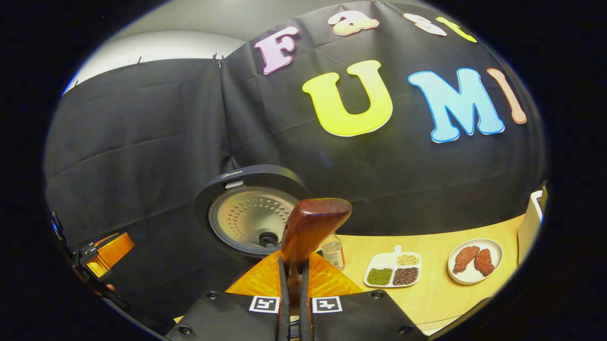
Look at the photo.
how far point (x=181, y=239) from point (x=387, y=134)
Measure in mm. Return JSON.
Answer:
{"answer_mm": 1171}
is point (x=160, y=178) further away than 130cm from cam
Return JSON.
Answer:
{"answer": false}
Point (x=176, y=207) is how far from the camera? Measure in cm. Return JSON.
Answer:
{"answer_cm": 70.9}
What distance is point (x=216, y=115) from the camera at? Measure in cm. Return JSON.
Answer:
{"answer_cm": 104.4}
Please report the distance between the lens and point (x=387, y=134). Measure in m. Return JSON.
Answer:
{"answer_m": 0.608}
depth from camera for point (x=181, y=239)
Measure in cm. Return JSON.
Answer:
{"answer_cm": 66.9}
